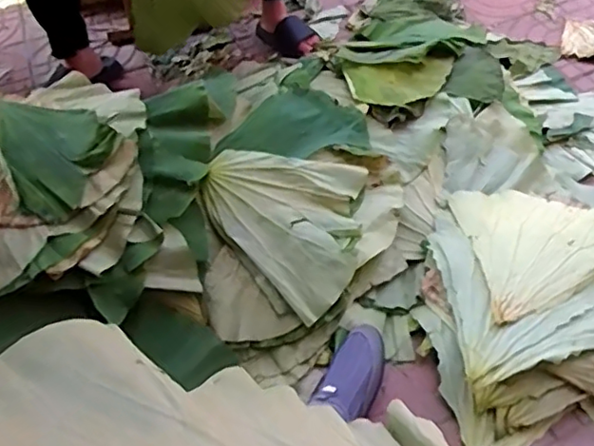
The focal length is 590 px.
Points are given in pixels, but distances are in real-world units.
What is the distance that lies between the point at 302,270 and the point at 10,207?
49.0cm

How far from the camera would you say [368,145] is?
47.00 inches

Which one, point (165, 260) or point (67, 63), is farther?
point (67, 63)

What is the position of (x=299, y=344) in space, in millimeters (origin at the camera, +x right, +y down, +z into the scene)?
(9, 206, 1038)

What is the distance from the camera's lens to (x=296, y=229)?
1066 mm

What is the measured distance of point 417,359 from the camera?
101.3cm

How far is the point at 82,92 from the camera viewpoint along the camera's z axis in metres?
1.226

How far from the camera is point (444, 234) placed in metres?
1.101

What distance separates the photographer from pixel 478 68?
128.6 centimetres

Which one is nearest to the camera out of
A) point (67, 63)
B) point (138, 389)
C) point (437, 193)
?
point (138, 389)

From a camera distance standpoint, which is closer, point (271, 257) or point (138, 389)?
point (138, 389)

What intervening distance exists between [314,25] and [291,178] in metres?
0.797

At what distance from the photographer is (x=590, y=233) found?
99.3cm

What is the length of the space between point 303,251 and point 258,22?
953mm

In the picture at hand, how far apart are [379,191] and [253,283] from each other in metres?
0.293

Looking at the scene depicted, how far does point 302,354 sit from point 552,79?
94.2cm

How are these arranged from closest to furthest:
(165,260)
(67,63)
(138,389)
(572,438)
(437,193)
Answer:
(138,389), (572,438), (165,260), (437,193), (67,63)

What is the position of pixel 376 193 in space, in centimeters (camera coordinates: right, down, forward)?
(15.5, -5.7, 112.3)

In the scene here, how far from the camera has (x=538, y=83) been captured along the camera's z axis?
1.414 m

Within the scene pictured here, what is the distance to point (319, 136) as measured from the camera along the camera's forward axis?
1.190m

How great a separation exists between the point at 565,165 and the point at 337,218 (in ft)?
1.757

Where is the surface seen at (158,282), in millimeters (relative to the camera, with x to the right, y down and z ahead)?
(-231, 99, 1048)
